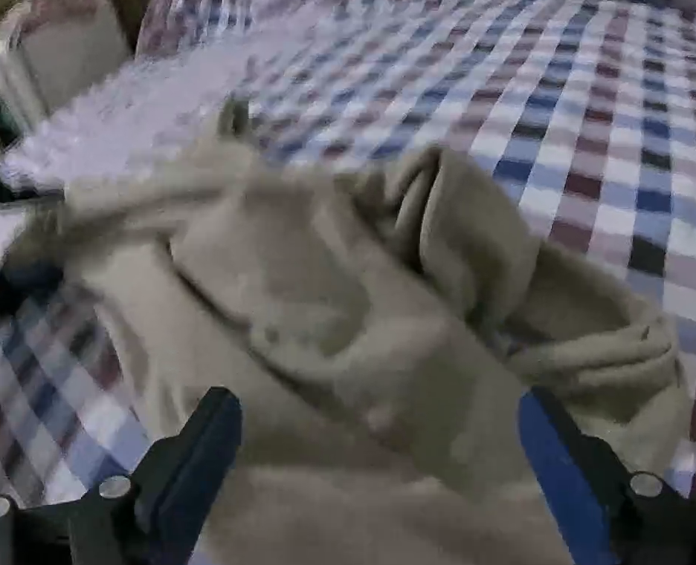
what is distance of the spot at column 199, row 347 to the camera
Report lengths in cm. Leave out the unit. 17.7
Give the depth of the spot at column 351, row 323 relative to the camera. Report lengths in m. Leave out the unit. 0.166
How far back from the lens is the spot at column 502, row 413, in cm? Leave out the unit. 15.4
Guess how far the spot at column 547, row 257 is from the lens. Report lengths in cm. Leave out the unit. 19.7
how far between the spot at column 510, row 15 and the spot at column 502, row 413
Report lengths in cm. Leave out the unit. 55.3
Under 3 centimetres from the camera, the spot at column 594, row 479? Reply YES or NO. NO
